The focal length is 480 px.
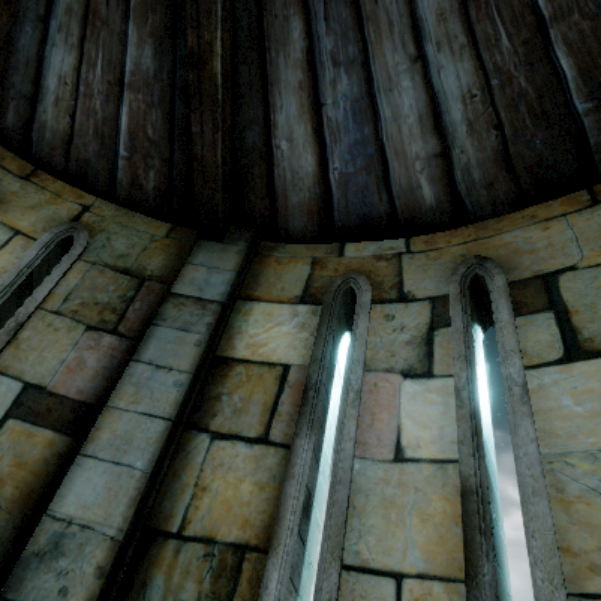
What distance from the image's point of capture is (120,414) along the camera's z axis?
2900 mm

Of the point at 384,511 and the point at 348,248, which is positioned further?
the point at 348,248

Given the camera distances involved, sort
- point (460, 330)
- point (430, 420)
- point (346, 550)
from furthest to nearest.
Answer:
point (460, 330) → point (430, 420) → point (346, 550)

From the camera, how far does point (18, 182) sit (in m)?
4.16

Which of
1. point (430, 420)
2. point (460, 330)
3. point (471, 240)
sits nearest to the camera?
point (430, 420)

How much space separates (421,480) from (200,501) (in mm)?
1215

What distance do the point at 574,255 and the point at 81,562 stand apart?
3.42m

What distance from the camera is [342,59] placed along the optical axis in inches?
133

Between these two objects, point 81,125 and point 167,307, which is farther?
point 81,125

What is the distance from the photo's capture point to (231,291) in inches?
152

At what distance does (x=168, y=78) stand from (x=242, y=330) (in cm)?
203

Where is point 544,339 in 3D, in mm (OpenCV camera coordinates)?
(1378, 226, 2977)

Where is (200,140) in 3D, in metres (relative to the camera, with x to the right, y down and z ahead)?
(-0.78, -1.23, 3.62)

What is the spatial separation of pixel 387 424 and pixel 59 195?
357cm

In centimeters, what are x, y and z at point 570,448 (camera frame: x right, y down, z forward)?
(125, 70, 246)

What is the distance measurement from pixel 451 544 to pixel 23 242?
376cm

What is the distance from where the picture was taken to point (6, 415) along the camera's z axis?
2853 millimetres

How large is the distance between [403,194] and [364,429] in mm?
1985

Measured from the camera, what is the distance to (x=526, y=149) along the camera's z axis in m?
3.61

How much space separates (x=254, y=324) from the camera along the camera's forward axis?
372 centimetres

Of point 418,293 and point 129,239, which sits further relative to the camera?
point 129,239

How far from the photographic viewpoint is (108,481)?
2.58 metres

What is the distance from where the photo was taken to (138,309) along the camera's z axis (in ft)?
12.2
